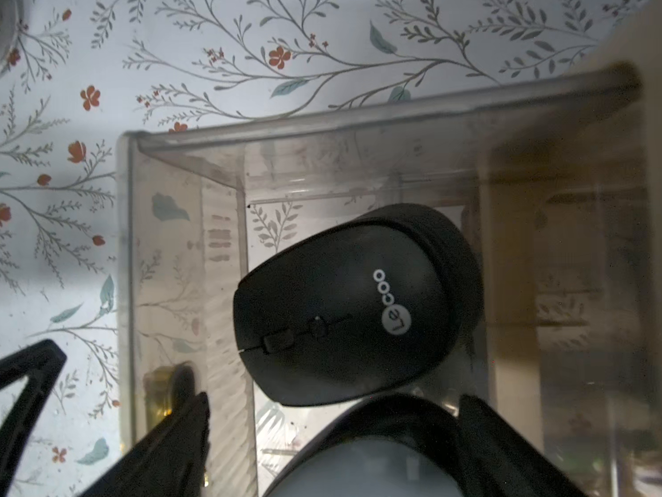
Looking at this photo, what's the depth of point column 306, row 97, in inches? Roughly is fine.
Approximately 8 inches
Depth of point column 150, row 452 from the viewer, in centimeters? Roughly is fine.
Approximately 7 centimeters
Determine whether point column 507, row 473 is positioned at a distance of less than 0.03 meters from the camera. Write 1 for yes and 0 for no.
0
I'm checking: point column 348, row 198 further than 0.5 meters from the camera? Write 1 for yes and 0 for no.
0
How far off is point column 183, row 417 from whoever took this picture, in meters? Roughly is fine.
Approximately 0.08 meters
